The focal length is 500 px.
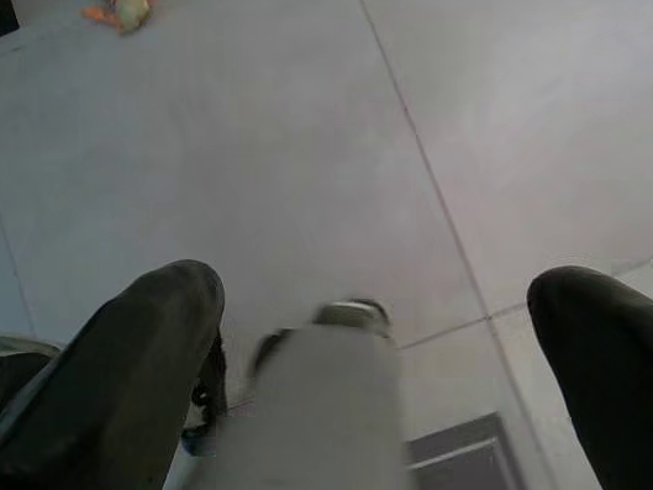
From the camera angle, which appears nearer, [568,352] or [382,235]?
[568,352]

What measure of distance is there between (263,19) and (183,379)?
653mm

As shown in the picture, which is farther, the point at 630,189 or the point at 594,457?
the point at 630,189

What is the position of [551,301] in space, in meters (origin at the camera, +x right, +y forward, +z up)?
(0.042, 0.094, -0.011)

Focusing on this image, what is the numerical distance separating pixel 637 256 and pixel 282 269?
0.439m

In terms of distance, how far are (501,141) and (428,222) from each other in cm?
13.8

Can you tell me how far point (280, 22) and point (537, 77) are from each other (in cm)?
33.7

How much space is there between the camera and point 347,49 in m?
0.641

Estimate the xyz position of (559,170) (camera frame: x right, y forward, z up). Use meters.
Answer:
(0.291, 0.615, 0.092)

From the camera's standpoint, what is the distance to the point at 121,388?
0.061 meters

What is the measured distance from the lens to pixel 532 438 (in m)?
0.587

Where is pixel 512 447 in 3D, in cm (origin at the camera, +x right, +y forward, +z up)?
(21.9, 58.7, -23.7)

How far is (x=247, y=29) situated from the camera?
25.64 inches

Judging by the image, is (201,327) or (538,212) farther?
(538,212)

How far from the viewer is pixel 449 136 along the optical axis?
626mm

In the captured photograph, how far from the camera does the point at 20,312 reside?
0.667m

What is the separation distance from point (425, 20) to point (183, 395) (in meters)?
0.651

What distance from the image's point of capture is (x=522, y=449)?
58.6 cm

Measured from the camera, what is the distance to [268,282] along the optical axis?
0.632m

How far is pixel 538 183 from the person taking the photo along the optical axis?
617 millimetres

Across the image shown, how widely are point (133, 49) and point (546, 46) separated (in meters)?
0.536
